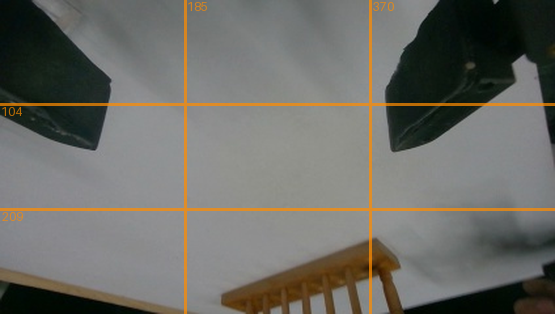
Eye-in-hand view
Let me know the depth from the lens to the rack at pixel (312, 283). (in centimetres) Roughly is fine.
35
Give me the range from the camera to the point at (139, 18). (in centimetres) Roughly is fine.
14
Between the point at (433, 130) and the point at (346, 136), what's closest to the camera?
point at (433, 130)
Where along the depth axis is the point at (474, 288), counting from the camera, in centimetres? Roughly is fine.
45
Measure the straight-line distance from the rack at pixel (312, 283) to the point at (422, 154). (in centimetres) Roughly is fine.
22
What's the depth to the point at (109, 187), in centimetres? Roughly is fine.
23
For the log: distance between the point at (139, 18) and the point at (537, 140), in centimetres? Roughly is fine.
28
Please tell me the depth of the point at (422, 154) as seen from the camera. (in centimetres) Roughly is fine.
22
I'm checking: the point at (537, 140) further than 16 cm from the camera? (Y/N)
Y
